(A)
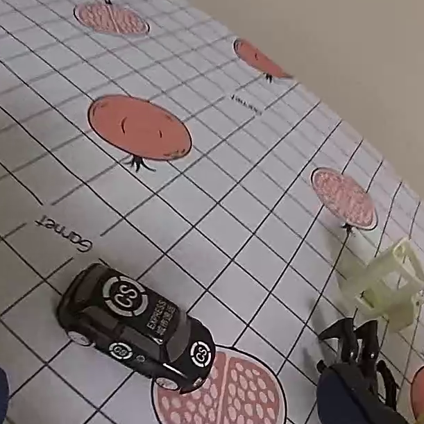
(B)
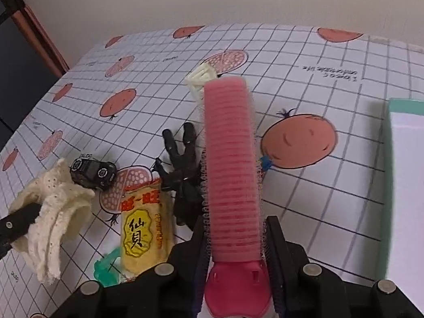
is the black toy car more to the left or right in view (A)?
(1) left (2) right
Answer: (1)
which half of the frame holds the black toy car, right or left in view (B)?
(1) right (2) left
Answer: (2)
